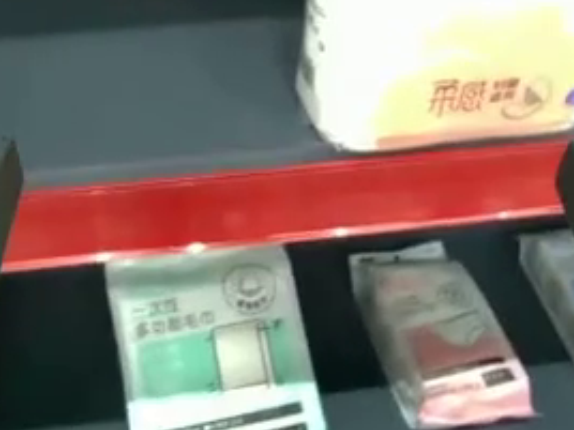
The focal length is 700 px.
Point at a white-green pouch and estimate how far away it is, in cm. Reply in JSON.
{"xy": [225, 409], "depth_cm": 60.3}
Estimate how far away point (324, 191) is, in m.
0.349
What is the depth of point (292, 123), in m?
0.364
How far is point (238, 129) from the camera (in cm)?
35.8
